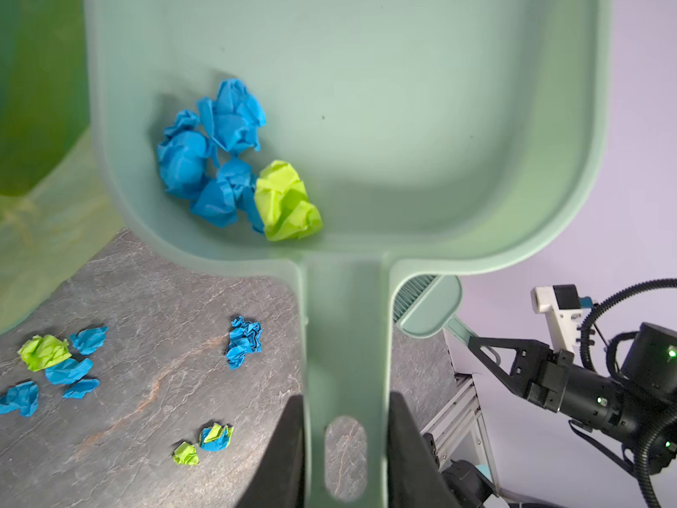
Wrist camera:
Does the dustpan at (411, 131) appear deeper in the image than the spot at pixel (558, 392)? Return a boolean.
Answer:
false
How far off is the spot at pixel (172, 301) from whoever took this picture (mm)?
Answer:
357 mm
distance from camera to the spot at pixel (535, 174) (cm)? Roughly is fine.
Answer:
9 cm
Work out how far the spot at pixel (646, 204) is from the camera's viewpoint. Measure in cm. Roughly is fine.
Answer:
49 cm
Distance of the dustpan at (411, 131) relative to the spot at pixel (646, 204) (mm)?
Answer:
639 mm
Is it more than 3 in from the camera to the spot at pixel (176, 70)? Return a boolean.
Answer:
true
